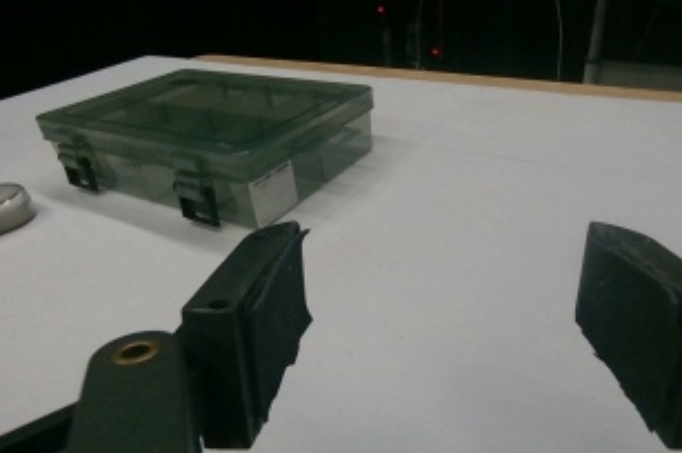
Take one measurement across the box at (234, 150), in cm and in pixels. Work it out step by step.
True size: about 21.0 cm
Endpoints: (44, 134), (353, 160)
Size in pixels = sqrt((353 - 44)^2 + (160 - 134)^2) = 310 px
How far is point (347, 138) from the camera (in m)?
0.327
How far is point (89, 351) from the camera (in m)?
0.205
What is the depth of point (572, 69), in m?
1.556
